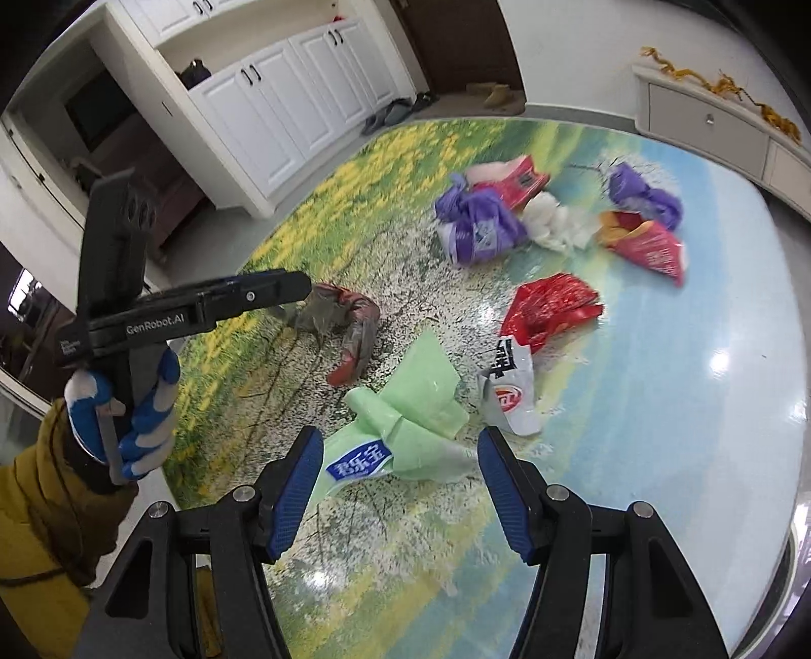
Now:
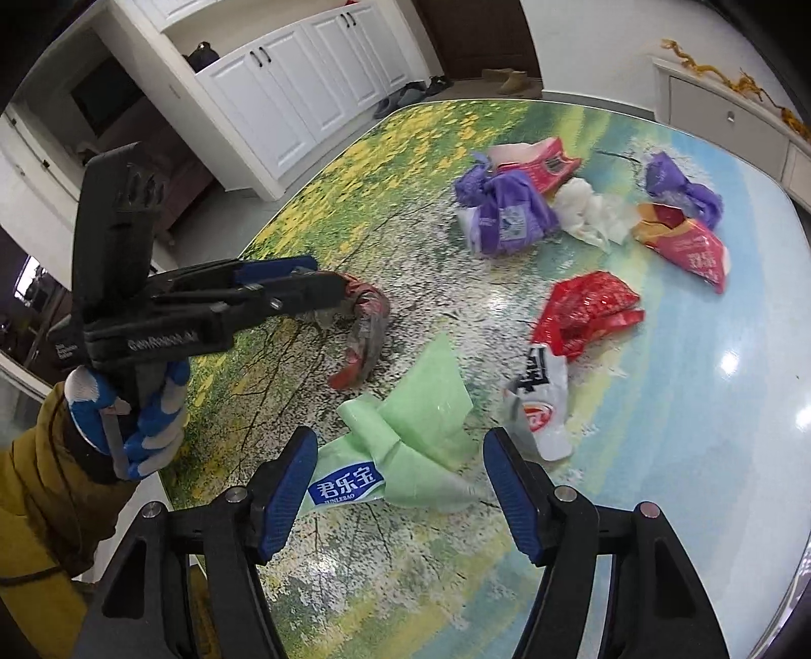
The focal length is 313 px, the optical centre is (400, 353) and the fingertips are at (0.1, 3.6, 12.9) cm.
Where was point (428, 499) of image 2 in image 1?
[431, 467]
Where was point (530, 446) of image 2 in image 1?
[504, 424]
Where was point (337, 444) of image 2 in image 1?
[344, 431]
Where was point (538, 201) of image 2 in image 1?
[506, 216]
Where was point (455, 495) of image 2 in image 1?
[454, 460]
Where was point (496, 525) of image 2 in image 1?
[478, 496]
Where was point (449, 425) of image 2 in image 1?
[443, 398]
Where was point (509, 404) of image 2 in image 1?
[482, 386]
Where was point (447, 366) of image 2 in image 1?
[435, 353]
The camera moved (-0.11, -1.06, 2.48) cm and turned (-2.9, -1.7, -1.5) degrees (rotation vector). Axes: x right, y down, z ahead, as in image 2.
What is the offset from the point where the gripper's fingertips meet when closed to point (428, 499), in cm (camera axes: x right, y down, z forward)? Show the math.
In image 1: (431, 467)
Lens distortion: too large to triangulate
Depth ≈ 11.3 cm
Right of the camera ≈ 1.1 cm
Down from the camera ≈ 5.7 cm
From the fingertips = (right, down, depth) − fingertips = (1.1, 5.7, 11.3) − (0.1, 3.6, 12.9) = (1.0, 2.1, -1.6) cm
Between the fingers? maybe
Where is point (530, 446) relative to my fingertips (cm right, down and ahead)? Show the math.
In image 1: (504, 424)
Lens distortion: too large to triangulate
Depth ≈ 11.6 cm
Right of the camera ≈ 5.3 cm
Down from the camera ≈ 3.8 cm
From the fingertips = (right, down, depth) − fingertips = (5.3, 3.8, 11.6) − (0.1, 3.6, 12.9) = (5.2, 0.2, -1.3) cm
Between the fingers? no
